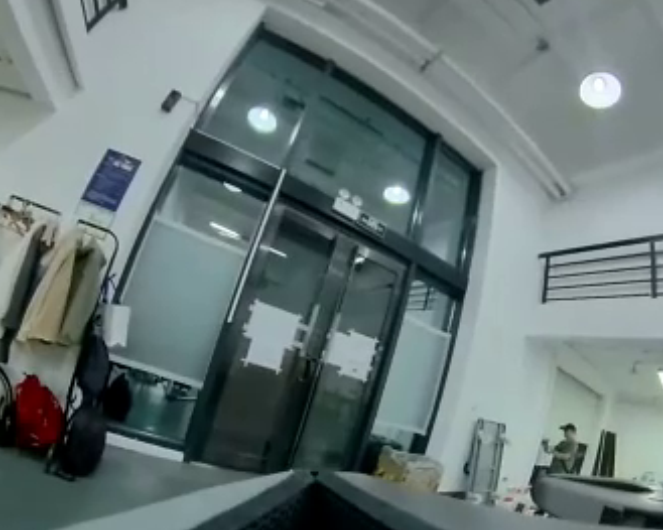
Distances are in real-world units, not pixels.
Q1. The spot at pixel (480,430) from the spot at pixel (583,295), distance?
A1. 2.26 meters

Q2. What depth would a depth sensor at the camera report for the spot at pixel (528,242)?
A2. 4.16 meters

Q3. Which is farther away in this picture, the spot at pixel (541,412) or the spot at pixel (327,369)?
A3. the spot at pixel (541,412)

